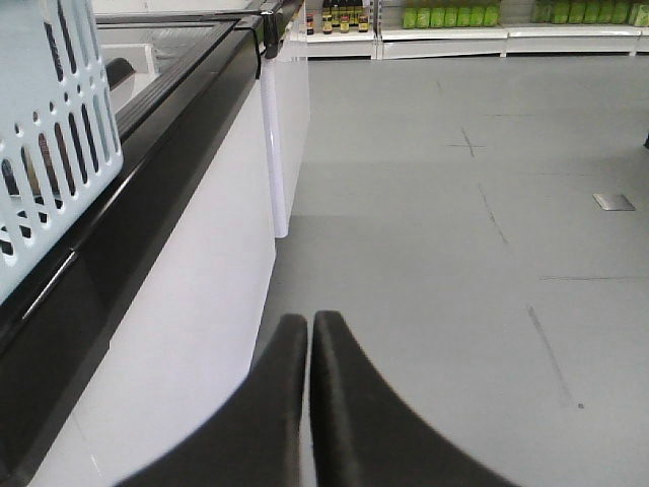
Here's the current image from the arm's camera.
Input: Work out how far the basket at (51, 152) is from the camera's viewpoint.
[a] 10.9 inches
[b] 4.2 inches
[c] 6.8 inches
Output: a
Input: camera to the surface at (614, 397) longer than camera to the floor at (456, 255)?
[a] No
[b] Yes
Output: a
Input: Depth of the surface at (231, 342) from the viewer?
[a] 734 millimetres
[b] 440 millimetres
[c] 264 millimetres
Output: a
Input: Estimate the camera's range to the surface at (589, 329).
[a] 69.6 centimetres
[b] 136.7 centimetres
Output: b
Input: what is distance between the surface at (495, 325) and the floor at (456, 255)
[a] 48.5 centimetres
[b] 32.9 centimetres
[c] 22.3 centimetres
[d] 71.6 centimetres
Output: b
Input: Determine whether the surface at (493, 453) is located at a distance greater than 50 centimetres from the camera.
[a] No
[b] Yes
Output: b
